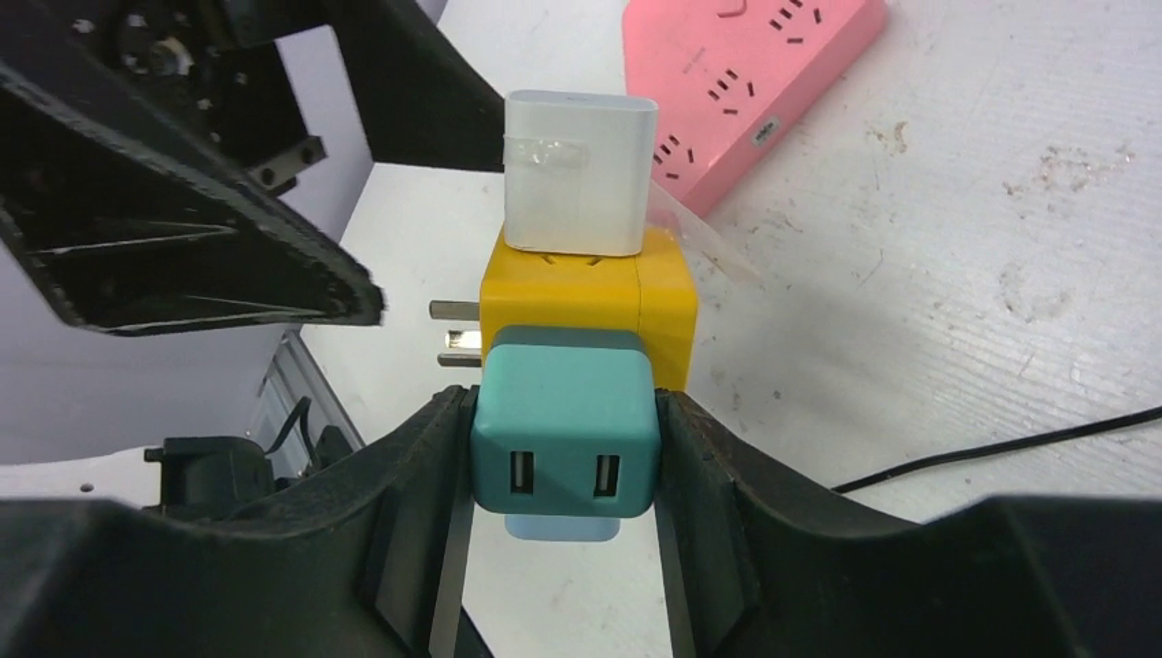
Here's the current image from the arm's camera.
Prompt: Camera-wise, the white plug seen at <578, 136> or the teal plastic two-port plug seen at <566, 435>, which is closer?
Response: The teal plastic two-port plug.

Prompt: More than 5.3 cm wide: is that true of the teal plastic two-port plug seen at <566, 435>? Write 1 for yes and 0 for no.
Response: 0

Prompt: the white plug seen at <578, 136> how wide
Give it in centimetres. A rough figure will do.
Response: About 4 cm.

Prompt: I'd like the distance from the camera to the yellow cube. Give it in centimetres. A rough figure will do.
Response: About 16 cm.

